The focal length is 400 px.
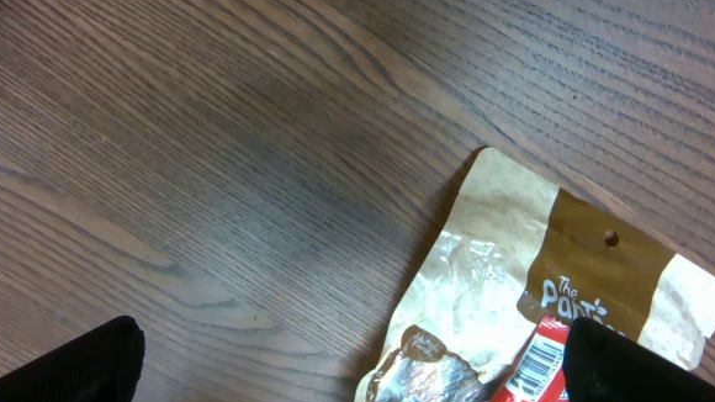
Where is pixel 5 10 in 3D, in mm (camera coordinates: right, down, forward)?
(-173, -93, 190)

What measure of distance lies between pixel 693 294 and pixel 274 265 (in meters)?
0.217

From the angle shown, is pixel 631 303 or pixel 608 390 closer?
pixel 608 390

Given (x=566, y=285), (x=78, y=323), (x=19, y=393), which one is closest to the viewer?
(x=19, y=393)

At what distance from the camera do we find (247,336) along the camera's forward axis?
239mm

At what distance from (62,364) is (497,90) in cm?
18.2

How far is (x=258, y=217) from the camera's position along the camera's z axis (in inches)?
8.42

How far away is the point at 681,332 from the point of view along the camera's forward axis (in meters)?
0.204

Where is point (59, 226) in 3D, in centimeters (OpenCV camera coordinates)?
(-17.3, 1.5, 22.6)

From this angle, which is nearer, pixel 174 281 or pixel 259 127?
pixel 259 127

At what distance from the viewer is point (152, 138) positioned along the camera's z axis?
20.5 cm

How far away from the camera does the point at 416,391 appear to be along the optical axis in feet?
0.702

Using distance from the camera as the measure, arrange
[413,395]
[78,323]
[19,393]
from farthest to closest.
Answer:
[78,323] → [413,395] → [19,393]

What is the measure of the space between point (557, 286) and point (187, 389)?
0.230 metres

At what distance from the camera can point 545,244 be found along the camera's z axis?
7.50 inches

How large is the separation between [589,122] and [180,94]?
19.6cm

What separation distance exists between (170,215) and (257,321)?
79 mm

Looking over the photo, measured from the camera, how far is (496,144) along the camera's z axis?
192 mm

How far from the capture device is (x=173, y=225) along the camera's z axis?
0.220 metres

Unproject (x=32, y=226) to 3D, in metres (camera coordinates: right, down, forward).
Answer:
(-0.191, 0.015, 0.228)

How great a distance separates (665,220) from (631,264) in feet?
0.087

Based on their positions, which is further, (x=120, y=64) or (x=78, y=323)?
(x=78, y=323)

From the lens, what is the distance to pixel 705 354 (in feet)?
0.712
